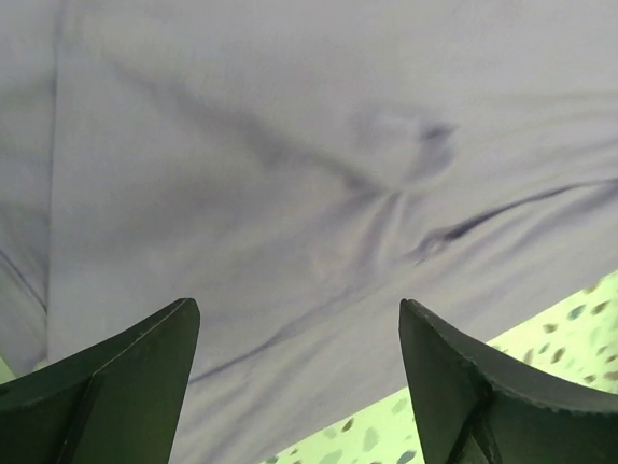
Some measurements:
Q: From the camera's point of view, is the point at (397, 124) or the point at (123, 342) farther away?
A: The point at (397, 124)
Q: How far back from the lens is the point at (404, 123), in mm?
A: 232 mm
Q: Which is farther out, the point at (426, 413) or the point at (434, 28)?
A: The point at (434, 28)
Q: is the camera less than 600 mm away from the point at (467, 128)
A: Yes
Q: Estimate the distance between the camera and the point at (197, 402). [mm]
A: 237 mm
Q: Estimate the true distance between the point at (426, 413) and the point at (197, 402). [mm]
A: 165 mm
